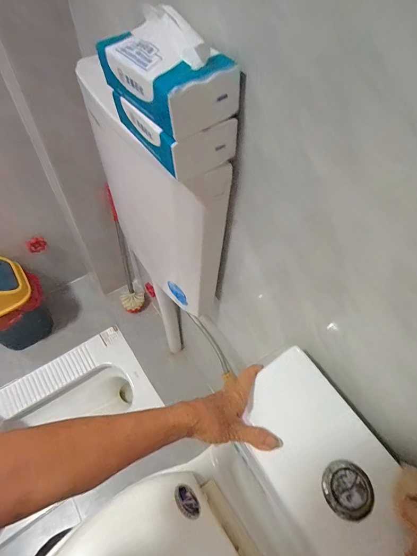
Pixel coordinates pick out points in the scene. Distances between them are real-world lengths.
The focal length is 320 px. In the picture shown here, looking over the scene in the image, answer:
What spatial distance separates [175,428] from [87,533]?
0.425 meters

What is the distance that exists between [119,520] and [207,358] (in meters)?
0.670

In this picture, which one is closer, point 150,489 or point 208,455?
point 150,489

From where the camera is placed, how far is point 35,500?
10.36 inches

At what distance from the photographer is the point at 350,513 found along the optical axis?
35.4 cm

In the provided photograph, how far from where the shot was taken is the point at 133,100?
37.6 cm

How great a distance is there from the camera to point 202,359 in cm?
122.7

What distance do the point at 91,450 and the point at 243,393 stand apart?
0.189 m

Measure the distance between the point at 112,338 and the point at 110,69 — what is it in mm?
1050

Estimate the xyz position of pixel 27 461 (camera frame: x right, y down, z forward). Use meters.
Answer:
(-0.147, 0.149, 0.263)

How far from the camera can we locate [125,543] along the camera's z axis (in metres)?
0.563

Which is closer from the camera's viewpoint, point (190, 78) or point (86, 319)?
point (190, 78)

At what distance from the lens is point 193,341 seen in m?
1.227

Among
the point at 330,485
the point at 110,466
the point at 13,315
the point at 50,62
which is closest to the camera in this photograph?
the point at 110,466

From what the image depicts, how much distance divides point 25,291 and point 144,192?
0.505m

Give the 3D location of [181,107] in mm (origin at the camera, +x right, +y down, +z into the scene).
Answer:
(-27, -175, 332)

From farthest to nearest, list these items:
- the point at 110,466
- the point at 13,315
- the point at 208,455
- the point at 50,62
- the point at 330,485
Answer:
the point at 13,315, the point at 50,62, the point at 208,455, the point at 330,485, the point at 110,466

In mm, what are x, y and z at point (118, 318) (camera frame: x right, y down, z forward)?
(-362, 161, 1303)

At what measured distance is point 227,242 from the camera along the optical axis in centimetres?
54.8

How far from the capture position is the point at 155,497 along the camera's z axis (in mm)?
604

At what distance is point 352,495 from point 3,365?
1253 millimetres

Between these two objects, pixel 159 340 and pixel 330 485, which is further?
pixel 159 340

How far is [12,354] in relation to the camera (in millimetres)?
1218
